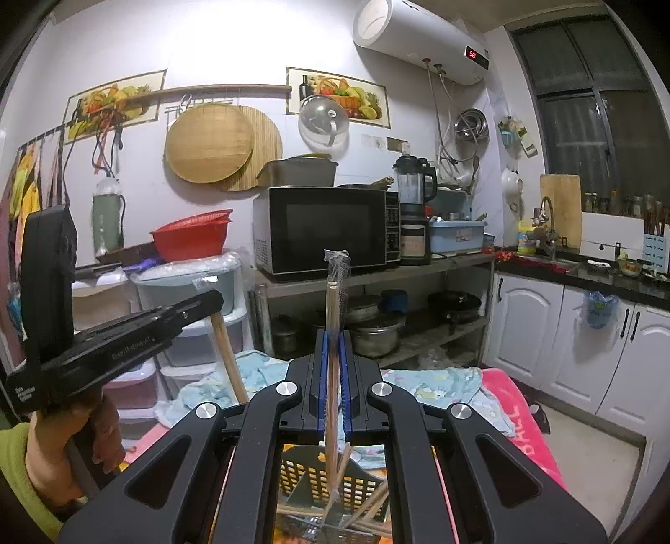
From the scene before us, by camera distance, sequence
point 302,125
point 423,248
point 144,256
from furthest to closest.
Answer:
1. point 302,125
2. point 423,248
3. point 144,256

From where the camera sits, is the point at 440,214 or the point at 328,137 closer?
the point at 328,137

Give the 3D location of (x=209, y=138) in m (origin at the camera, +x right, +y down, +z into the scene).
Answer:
(-0.500, -0.554, 0.851)

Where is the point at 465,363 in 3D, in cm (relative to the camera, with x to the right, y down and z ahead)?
(72.5, 48.3, 121.7)

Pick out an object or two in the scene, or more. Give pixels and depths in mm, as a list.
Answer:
- pink cartoon blanket [519,423]: 354 mm

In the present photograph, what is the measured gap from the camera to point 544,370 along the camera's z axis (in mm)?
916

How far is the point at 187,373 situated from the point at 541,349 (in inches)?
60.57

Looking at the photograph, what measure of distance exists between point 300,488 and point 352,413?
0.268 meters

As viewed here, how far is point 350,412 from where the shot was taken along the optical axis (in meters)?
0.073

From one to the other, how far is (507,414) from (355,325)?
65.7 cm

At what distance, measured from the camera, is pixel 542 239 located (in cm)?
119.7

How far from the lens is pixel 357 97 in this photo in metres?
1.122

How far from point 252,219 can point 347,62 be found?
102.0cm

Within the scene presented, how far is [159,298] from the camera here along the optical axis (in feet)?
2.087

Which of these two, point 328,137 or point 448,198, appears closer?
point 328,137

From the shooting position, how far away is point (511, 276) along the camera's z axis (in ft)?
3.609

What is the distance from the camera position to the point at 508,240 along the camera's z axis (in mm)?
1393

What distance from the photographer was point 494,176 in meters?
1.325
